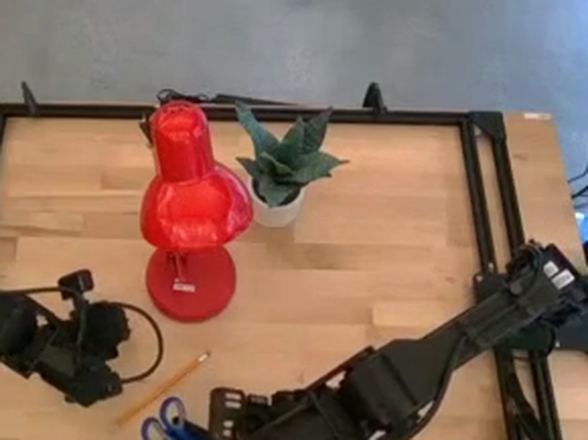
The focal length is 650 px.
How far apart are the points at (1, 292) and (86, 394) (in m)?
0.159
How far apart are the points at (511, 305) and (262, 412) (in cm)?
28.1
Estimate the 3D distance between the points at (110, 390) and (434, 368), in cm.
46.7
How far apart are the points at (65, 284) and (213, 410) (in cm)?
33.9
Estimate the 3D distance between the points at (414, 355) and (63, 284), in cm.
52.2
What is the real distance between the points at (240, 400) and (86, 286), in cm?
31.8
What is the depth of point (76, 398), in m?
0.767
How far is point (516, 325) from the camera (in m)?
0.597
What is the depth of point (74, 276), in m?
0.907
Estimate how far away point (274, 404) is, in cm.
70.2
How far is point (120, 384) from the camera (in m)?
0.891
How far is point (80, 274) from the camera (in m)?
0.905
